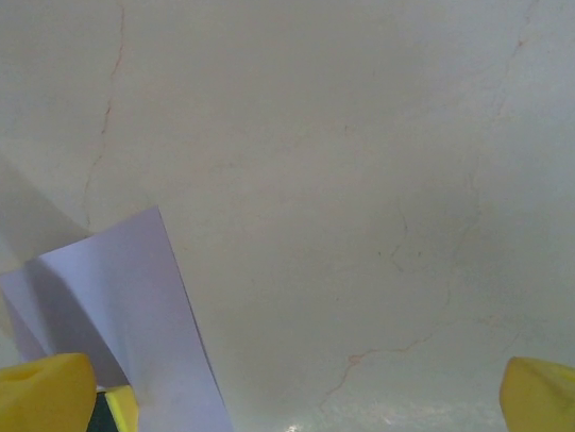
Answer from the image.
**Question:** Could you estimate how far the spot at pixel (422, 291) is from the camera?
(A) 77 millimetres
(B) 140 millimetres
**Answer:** B

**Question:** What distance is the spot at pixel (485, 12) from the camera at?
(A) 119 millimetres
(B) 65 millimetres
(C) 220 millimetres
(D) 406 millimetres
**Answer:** A

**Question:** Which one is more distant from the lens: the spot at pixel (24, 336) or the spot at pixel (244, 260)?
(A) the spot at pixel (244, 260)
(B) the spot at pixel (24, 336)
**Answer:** B

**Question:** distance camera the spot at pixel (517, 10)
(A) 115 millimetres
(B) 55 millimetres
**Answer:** A

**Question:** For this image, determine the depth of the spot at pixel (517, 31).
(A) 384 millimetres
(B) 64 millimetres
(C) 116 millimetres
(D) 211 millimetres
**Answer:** C

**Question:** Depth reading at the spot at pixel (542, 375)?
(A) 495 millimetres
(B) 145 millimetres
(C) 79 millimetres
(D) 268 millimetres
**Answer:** C

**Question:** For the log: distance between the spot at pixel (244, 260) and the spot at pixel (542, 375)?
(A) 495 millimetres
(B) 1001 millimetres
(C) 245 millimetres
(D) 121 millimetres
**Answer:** D

